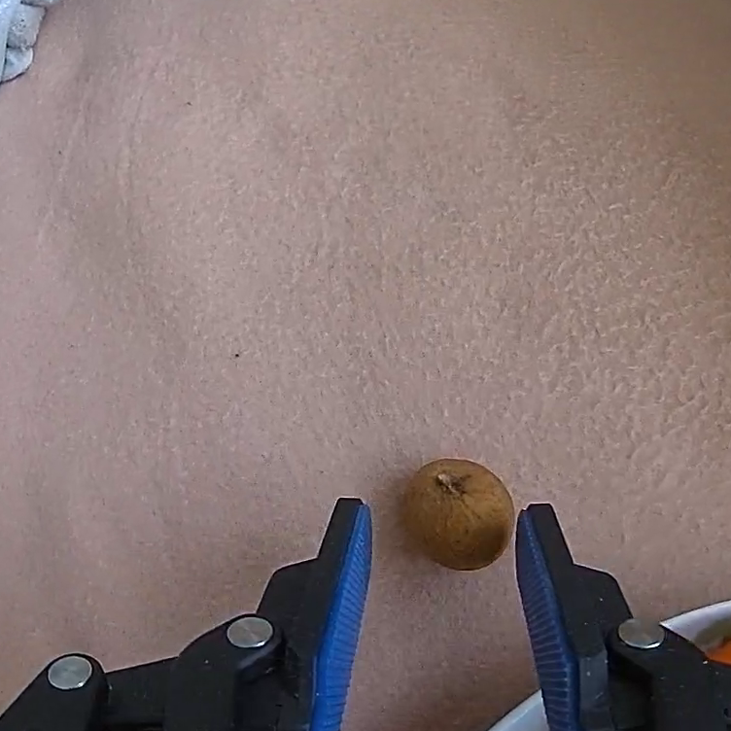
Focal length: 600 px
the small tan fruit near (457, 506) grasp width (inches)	1.1
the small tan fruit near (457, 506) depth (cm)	13.0
